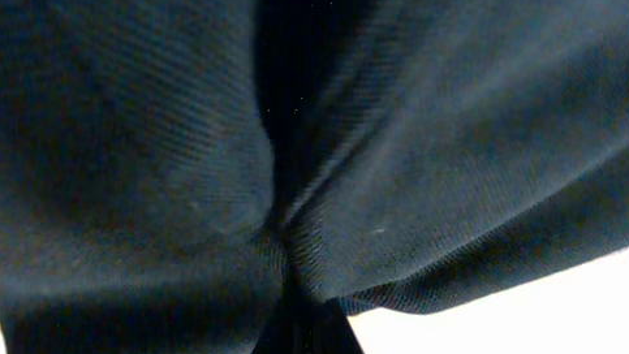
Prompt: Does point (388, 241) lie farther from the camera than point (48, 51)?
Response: yes

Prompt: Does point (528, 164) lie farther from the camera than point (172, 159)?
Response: yes

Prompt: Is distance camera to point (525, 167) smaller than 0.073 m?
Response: no

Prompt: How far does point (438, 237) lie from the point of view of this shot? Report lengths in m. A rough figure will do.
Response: 0.11 m

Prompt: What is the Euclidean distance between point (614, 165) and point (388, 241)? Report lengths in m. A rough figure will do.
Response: 0.08 m

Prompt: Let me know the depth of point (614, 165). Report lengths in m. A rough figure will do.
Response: 0.13 m

